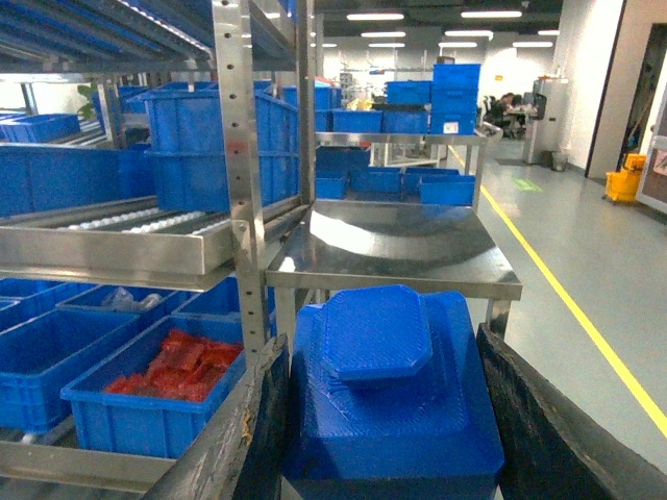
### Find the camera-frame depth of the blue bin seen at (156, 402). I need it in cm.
Its depth is about 90.6 cm.

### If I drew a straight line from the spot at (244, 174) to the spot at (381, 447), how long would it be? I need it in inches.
I'd say 30.6 in.

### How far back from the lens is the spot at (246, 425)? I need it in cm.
The camera is 6.8 cm from the spot at (246, 425).

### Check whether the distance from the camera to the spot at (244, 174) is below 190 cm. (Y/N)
Y

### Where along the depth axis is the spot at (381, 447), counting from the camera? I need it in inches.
The camera is 3.0 in from the spot at (381, 447).

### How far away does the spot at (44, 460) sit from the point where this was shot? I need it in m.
It's 0.977 m away.

